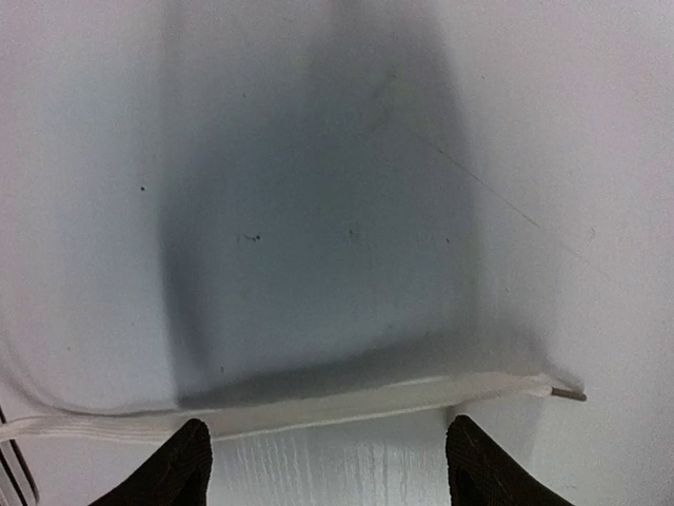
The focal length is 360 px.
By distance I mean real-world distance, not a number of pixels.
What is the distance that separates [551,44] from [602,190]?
0.046m

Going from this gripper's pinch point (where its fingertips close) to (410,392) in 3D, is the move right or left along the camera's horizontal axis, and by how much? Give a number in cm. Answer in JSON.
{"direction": "right", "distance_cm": 2.1}

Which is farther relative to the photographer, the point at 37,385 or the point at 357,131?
the point at 37,385

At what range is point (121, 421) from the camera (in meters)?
0.114

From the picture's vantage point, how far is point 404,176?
9.3cm

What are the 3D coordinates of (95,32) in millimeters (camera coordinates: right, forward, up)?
(-90, 101, 85)

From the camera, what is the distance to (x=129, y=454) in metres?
0.115

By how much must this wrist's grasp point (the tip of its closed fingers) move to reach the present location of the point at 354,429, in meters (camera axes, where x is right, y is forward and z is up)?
(0.005, 0.007, -0.002)

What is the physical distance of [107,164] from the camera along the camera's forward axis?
0.104 m

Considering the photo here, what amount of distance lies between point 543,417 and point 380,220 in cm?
8.1

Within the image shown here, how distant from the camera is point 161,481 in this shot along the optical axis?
6.3cm

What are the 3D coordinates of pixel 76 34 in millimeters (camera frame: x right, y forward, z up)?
(-101, 102, 88)

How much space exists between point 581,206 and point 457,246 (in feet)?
0.133

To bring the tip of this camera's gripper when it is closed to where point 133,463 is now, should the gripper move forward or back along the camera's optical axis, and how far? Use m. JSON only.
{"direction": "forward", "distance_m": 0.022}

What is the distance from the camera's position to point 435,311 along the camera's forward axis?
3.73 inches

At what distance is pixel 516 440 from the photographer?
95mm

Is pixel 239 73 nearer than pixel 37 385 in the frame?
Yes

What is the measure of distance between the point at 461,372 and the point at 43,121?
17.5 centimetres

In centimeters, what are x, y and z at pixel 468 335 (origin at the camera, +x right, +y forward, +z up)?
(3.9, 9.4, -2.3)

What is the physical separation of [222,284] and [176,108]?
0.056 metres

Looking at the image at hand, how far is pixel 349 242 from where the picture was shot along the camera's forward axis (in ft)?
0.315

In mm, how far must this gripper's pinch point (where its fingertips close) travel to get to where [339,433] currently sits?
9

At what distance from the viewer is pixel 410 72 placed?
0.089 meters

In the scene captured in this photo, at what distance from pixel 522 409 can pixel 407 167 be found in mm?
81
